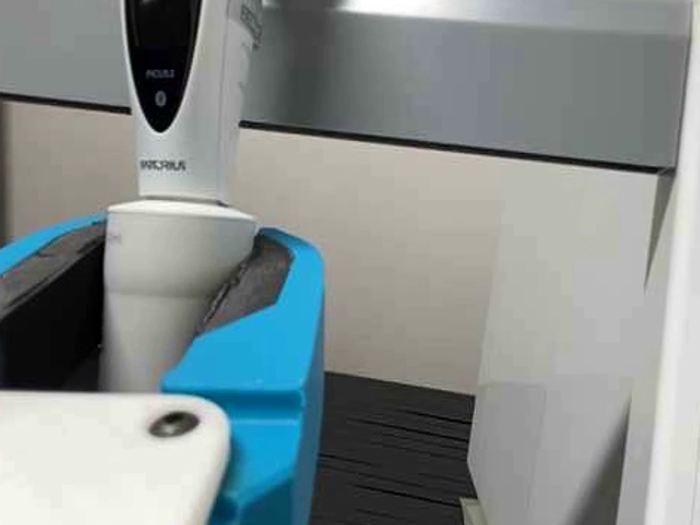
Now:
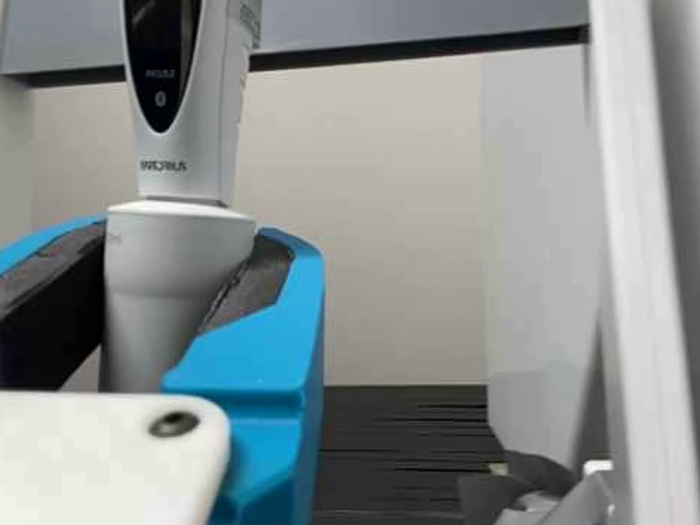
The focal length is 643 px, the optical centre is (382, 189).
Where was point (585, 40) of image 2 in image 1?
[666, 173]
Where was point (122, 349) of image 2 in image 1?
moved
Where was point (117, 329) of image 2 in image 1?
moved
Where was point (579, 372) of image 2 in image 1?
[575, 484]
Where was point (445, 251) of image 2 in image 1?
[451, 242]
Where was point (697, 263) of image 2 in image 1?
out of view
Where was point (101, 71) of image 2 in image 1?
[62, 98]
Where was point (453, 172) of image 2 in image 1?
[472, 162]
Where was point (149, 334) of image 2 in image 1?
moved
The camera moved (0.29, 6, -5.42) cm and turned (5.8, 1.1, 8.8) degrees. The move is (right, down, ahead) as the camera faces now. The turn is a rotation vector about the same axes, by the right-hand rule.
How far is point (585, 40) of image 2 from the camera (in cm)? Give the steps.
In image 1: (666, 173)
Lens distortion: small
Corrected for the turn = (666, 173) rotated by (-5.8, -1.1, -8.8) degrees = (650, 196)
Disparity in y = 196 - 40 = 156 px
Pixels from centre = 196 - 189 = 7 px
Depth = (focal length * move down - pixels from centre * move ahead) / disparity = (643 * 6 - 7 * (-5.42)) / 156 = (3858 - (-37.94)) / 156 = 3895.94 / 156 = 25.0 cm
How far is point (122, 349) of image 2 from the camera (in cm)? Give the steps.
In image 1: it moved, so can't triangulate
Depth ~ 11.4 cm
